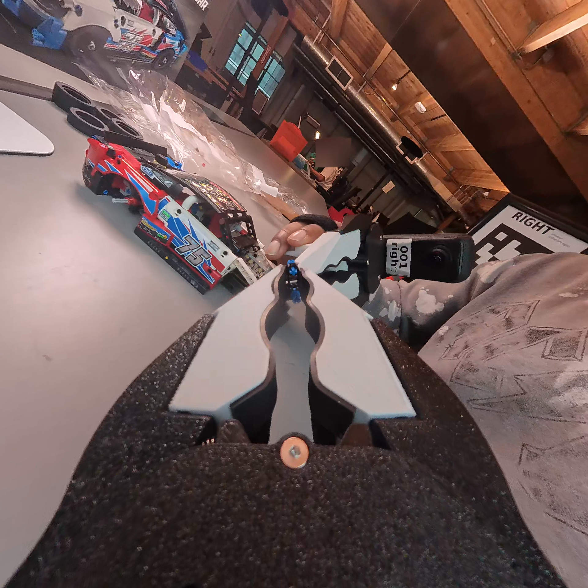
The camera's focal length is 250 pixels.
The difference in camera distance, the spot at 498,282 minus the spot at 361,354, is 255 millimetres.
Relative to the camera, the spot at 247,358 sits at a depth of 78 millimetres.
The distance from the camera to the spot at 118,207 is 269 millimetres.
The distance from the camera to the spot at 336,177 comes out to 3772 millimetres.
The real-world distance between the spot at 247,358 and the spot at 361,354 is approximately 36 millimetres.
